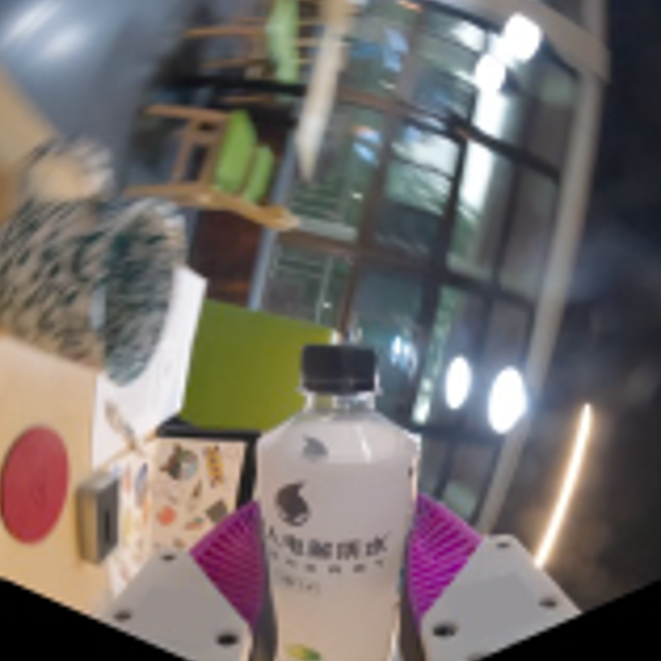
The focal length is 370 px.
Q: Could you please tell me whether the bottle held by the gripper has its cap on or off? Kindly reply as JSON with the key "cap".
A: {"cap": "on"}
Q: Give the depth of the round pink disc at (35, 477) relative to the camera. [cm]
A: 23.0 cm.
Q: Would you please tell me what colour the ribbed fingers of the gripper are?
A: The ribbed gripper fingers are purple.
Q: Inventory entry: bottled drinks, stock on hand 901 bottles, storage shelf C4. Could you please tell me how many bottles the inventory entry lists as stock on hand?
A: The inventory entry lists 901 bottles as stock on hand.
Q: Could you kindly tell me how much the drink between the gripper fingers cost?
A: I'm sorry, but the photo doesn't show what the drink cost, so I can't tell.
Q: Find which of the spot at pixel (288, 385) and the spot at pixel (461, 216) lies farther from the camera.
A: The spot at pixel (461, 216).
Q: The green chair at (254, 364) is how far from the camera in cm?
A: 110.5 cm.
